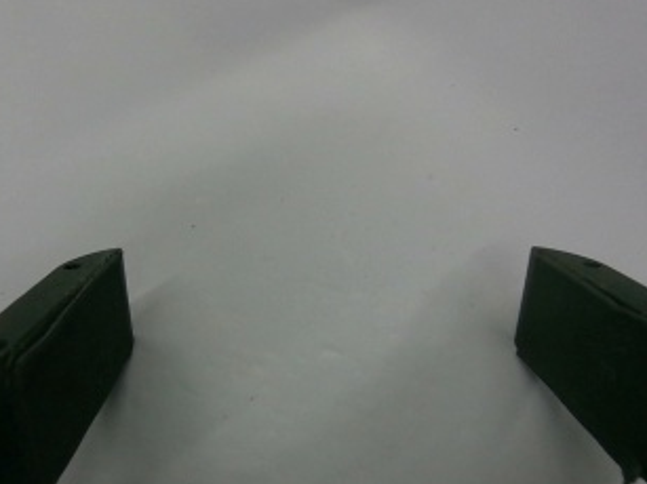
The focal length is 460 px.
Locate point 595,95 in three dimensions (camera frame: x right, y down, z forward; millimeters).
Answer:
(85, -46, 149)

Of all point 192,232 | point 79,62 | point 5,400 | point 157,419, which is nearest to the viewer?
point 5,400

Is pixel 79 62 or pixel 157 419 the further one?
pixel 79 62

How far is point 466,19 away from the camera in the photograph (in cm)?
16.3

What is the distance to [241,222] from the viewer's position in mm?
116

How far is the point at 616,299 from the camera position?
71 mm

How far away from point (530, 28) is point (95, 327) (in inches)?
6.58

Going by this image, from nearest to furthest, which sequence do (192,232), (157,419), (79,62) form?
(157,419) < (192,232) < (79,62)

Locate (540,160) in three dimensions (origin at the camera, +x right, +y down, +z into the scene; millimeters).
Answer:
(61, -23, 134)

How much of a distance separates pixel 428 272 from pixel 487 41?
0.304 ft

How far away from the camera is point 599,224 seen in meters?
0.125

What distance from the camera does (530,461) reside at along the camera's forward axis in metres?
0.096

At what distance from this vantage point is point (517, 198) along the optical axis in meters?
0.127

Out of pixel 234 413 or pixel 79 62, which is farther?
pixel 79 62

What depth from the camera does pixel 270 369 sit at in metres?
0.099

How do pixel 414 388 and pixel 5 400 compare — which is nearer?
pixel 5 400

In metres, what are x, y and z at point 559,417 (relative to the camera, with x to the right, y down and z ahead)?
(0.050, 0.037, 0.100)

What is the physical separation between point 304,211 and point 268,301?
26 mm

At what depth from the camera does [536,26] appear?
0.538ft

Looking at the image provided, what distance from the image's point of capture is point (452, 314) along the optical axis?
0.358 ft

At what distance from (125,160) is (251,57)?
5.4 cm

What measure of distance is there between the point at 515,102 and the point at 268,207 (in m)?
0.085

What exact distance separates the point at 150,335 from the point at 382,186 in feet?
0.229
